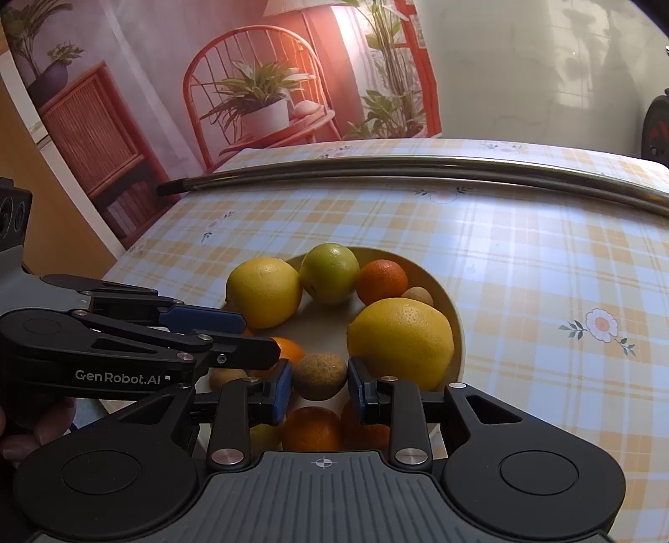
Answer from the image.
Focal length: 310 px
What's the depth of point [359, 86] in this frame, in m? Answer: ~0.844 m
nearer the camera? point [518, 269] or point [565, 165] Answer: point [518, 269]
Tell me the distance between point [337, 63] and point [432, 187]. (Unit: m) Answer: ~0.719 m
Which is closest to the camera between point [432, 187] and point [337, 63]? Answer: point [432, 187]
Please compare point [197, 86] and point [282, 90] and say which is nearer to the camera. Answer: point [197, 86]
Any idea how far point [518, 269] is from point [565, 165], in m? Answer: ~0.235 m
